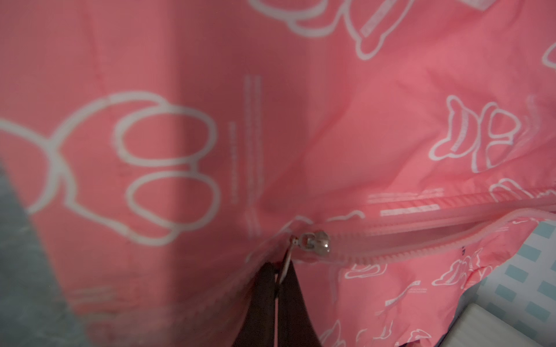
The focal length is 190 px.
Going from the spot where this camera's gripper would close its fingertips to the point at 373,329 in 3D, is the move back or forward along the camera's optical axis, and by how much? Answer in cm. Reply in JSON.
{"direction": "forward", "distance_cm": 7.2}

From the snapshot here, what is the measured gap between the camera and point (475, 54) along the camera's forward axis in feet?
0.310

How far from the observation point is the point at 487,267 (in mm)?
258

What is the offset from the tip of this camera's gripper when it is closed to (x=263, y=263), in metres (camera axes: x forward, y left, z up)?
(-0.003, 0.006, 0.009)

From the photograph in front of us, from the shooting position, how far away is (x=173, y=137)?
0.205 feet

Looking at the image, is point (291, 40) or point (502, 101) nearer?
point (291, 40)

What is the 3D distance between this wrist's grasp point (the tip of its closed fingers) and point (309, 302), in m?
0.037

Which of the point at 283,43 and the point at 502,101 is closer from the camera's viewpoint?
the point at 283,43

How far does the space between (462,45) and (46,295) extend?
0.617ft

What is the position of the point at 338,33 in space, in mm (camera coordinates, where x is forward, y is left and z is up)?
(71, -24, 46)

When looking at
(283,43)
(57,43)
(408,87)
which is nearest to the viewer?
(57,43)

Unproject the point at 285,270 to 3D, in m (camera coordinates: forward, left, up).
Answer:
(0.085, -0.005, -0.041)

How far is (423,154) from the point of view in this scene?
0.103 meters

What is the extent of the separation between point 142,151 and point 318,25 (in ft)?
0.229

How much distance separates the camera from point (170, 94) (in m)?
0.057

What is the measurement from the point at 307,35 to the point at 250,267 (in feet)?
0.299

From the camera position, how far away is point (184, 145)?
66 millimetres

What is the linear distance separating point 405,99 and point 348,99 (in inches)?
1.14

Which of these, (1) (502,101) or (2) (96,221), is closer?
(2) (96,221)

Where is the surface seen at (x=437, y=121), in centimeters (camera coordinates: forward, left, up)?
(9.7, -8.2, 2.2)

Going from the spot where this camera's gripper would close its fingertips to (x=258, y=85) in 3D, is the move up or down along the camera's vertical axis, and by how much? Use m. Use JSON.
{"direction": "up", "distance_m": 0.079}

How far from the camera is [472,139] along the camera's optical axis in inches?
4.40

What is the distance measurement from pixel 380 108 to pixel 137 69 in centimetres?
9.1

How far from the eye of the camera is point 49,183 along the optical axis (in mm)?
51

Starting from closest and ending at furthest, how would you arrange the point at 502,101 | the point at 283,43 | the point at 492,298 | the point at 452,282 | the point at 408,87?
1. the point at 283,43
2. the point at 408,87
3. the point at 502,101
4. the point at 452,282
5. the point at 492,298

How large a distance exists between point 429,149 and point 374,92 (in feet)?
0.158

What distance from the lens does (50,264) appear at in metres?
0.060
